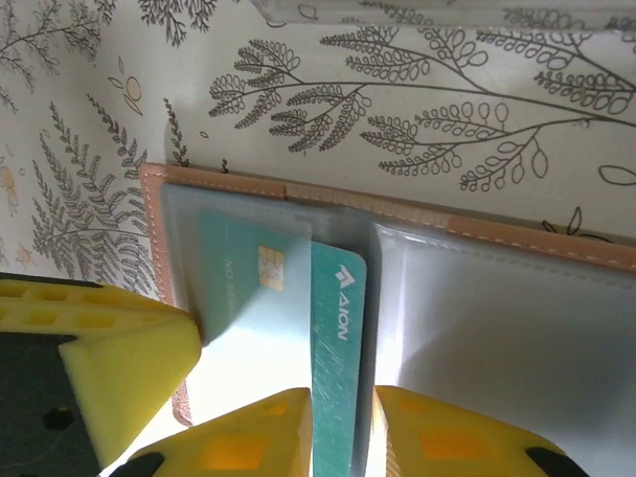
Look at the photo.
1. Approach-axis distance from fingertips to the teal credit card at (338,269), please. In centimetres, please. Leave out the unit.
1.3
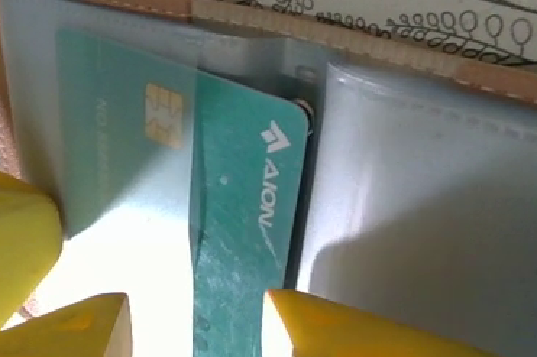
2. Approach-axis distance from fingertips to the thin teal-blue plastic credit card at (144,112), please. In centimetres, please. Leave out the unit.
2.6
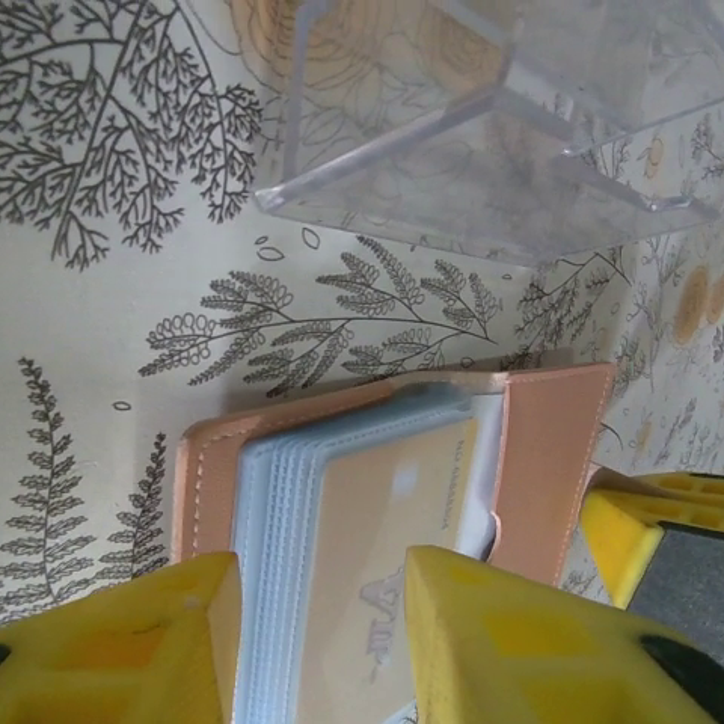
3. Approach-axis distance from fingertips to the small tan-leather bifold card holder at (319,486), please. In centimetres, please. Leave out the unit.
2.6
